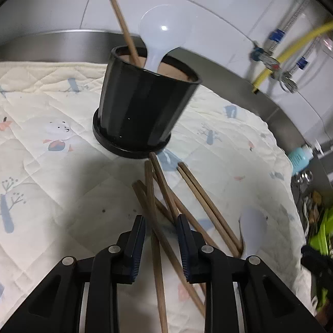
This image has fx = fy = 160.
what depth is the black utensil holder at [143, 108] at
I need it in centimetres. Format: JSON
Answer:
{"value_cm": 13.9}
what depth is point [162, 146] at
I need it in centimetres. Format: JSON
Answer:
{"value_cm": 20.8}
what depth is point [111, 57] at
I need it in centimetres. Format: JSON
Answer:
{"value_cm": 11.8}
what depth is point [205, 250] at
I need it in centimetres. Format: JSON
Answer:
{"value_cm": 7.4}
what depth is point [39, 161] at
I need it in centimetres. Format: JSON
Answer:
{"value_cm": 13.7}
what depth is point [150, 146] at
I need it in centimetres. Format: JSON
Answer:
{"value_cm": 19.3}
Quick sanity check: point [74, 151] more than 40 centimetres out from the camera? Format: JSON
Answer:
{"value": false}
